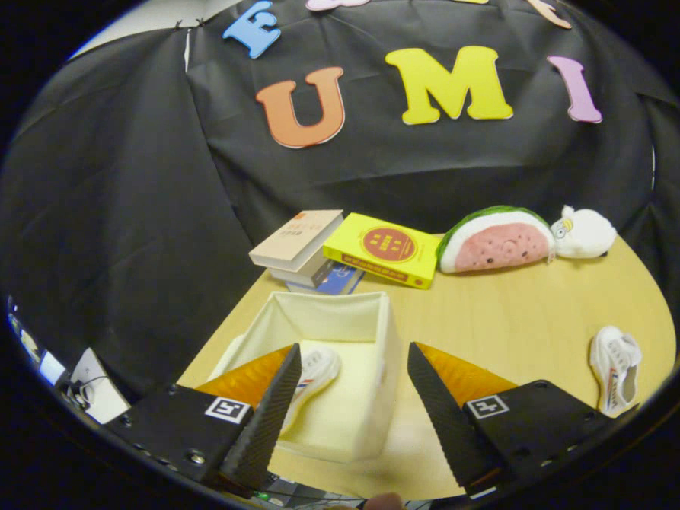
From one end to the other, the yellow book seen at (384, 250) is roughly 10.4 inches.
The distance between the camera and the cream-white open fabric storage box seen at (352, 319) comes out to 14.3 inches.
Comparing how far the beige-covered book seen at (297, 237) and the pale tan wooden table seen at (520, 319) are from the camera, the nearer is the pale tan wooden table.
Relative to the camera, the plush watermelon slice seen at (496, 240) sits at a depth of 18.8 inches.
